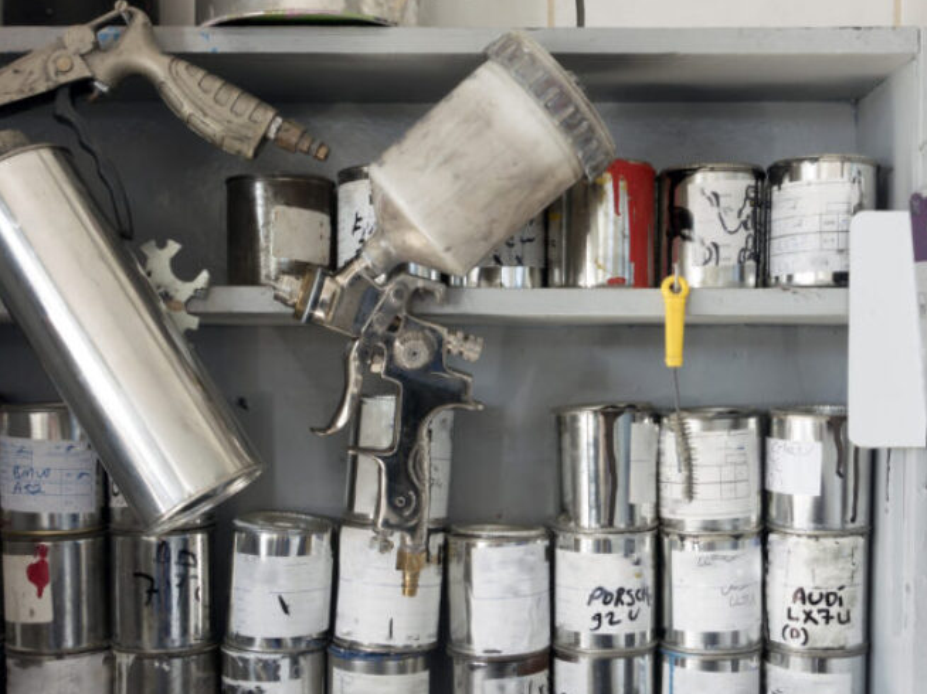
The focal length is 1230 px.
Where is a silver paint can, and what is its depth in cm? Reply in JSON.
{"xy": [281, 581], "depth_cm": 84.1}
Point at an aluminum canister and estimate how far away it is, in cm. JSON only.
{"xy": [102, 334], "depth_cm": 75.6}
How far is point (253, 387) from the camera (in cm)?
95.9
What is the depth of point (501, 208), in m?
0.763
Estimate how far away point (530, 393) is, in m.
0.964
